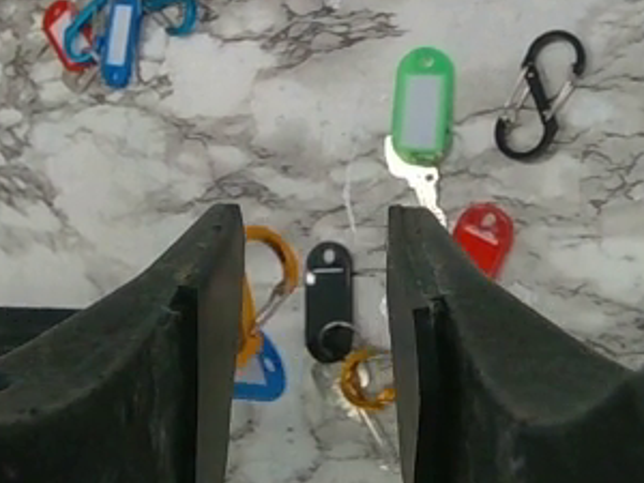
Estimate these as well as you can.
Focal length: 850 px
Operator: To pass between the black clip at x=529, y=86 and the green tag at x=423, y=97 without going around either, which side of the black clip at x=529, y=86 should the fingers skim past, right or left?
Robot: Left
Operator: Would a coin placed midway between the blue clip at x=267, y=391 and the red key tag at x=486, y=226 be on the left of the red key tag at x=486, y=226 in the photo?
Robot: Yes
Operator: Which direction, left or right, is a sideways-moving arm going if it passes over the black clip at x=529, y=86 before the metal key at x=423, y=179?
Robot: Left
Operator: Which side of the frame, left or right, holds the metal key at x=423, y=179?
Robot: Right
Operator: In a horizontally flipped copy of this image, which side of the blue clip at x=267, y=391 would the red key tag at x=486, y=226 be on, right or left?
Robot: Left
